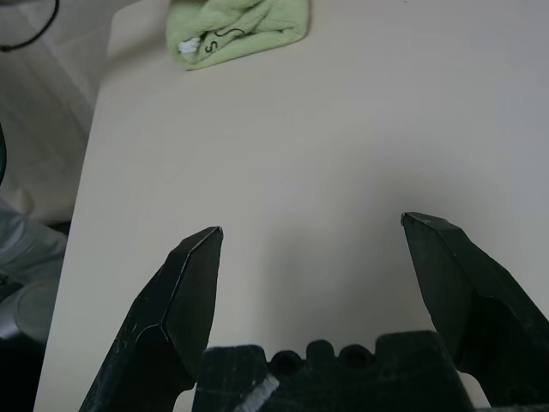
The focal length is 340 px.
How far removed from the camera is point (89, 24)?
0.82 meters

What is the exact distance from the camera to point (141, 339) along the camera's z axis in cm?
7.3

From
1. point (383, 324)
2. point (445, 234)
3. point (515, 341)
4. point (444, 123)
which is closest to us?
point (515, 341)

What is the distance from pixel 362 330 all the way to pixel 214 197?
0.427 ft

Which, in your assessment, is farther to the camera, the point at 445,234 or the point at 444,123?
the point at 444,123

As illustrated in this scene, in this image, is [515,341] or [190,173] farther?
[190,173]

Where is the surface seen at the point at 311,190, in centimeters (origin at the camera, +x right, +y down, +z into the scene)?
(2.8, -1.0, 22.8)

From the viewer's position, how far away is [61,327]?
19.8 cm

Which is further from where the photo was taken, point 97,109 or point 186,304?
point 97,109

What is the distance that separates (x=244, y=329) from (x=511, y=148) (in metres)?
0.21

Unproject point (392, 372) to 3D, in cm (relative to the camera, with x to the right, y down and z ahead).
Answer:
(2.1, 2.8, 5.7)

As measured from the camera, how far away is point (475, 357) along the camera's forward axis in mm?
80

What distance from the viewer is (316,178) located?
23.5cm

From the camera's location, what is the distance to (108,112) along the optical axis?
333 mm

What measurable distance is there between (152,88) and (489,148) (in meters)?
0.31

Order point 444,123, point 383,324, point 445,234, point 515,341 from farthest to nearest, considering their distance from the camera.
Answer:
point 444,123, point 383,324, point 445,234, point 515,341

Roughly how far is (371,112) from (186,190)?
0.522 ft

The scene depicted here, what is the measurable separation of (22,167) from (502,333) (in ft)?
4.09

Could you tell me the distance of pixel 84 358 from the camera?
0.18 m

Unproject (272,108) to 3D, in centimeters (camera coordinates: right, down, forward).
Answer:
(0.2, -8.5, 29.6)

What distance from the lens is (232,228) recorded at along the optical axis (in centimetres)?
22.0

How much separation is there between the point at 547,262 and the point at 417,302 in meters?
0.07

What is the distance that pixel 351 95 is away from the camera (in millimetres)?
291
